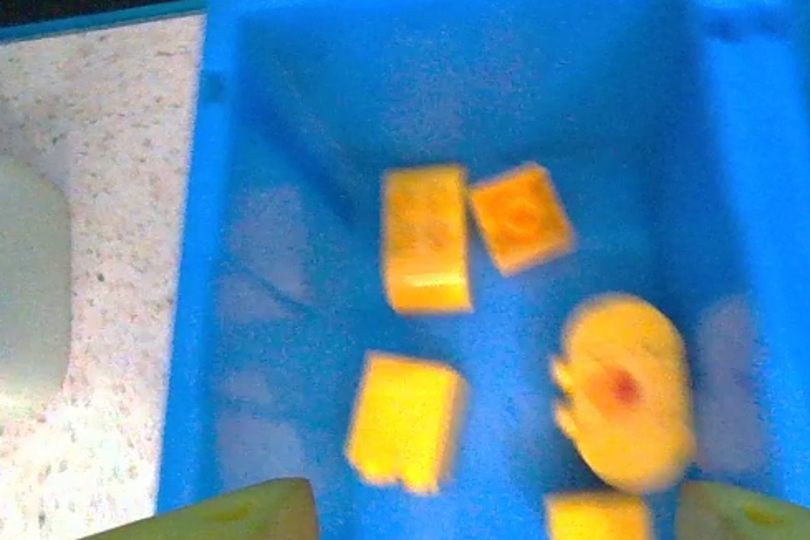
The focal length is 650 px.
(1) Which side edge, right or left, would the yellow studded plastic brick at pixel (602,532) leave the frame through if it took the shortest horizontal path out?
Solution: right
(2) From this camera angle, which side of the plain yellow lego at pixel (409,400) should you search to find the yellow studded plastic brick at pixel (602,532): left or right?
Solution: right
